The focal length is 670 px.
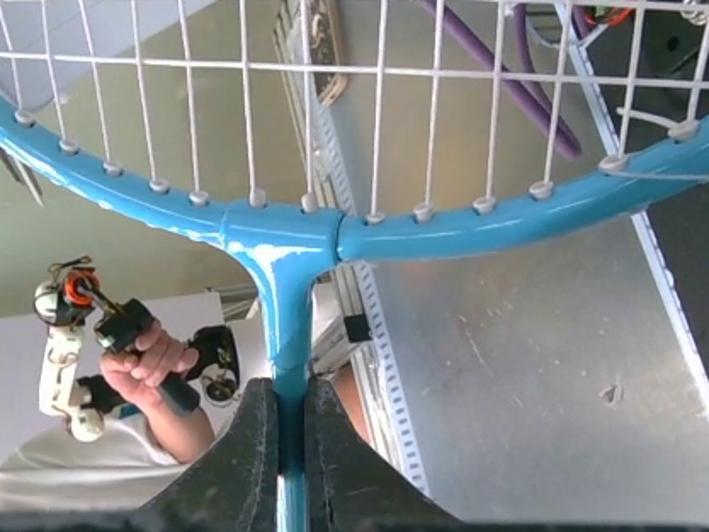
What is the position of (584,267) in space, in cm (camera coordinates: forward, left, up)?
(39.3, -13.1, -0.2)

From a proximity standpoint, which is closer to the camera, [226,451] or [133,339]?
[226,451]

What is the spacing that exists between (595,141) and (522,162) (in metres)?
0.070

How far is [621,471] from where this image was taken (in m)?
0.377

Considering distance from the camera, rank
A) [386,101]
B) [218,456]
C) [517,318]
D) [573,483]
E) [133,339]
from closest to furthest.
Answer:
[218,456] → [573,483] → [517,318] → [386,101] → [133,339]

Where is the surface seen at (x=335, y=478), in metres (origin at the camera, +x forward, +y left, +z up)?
(0.085, 0.002, -0.028)

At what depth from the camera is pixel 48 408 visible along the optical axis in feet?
2.979

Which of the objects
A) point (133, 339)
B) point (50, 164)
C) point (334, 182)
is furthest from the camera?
point (334, 182)

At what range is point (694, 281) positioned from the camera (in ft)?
1.055

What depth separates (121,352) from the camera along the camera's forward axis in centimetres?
69.3

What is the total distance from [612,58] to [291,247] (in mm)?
298

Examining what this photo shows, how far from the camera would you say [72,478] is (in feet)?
3.619

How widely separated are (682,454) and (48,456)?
1088 mm

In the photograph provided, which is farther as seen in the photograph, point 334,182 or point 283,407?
point 334,182

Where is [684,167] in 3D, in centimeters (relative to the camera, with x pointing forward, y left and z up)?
(10.5, -5.0, 1.5)

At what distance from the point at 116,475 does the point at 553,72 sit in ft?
3.261

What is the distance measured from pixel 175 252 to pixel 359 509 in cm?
201.1

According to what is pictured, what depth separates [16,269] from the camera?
184.3cm

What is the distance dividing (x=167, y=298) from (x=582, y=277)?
1.952m

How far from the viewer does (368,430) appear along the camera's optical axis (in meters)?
0.749

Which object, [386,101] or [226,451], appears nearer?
[226,451]

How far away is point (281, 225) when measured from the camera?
0.116 meters

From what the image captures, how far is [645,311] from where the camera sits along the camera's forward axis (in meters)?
0.352
